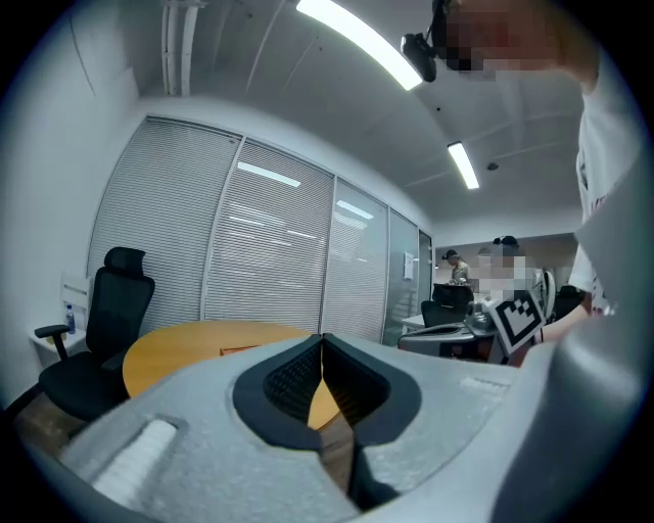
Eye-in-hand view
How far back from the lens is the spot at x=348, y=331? I'd say 67.4 inches.
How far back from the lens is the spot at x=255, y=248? I'd say 48.7 inches.
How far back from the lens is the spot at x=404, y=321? I'd say 58.4 inches.
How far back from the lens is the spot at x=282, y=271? I'd say 53.2 inches.
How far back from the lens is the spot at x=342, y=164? I'd say 73.2 inches.
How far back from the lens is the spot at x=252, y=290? I'd say 47.2 inches.
